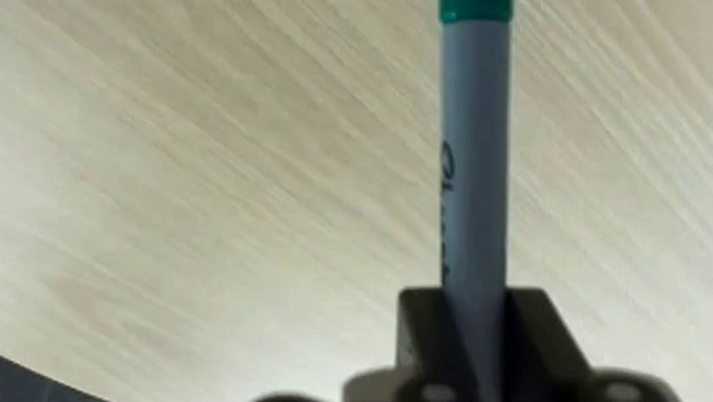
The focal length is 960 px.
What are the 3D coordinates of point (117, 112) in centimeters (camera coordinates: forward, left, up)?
(46.7, 11.7, 4.3)

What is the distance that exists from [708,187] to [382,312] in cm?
19.4

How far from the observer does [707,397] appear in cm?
60.2

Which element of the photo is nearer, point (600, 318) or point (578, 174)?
point (578, 174)

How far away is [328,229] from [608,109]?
0.158 meters

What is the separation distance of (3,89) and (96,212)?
0.302ft

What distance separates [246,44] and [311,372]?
10.66 inches

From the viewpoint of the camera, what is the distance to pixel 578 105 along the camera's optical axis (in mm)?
437

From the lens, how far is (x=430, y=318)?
15.4cm

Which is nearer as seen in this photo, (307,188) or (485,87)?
(485,87)

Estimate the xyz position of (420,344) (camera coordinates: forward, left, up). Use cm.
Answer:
(14.5, -1.0, -2.2)

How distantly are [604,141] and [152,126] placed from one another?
214 millimetres

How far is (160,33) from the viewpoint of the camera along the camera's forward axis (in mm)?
427

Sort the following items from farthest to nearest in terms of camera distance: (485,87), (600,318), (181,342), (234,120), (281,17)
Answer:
(181,342) → (600,318) → (234,120) → (281,17) → (485,87)

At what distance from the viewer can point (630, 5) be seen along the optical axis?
1.300 ft

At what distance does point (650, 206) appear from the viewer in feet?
1.578

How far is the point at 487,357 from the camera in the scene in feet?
0.528

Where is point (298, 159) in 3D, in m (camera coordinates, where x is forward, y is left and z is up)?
(0.478, 0.029, 0.020)

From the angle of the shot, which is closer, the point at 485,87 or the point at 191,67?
the point at 485,87

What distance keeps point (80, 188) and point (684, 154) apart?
0.998 feet

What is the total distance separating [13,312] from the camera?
611mm

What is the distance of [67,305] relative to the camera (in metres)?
0.599

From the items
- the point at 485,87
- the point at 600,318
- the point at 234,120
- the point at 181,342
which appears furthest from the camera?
the point at 181,342
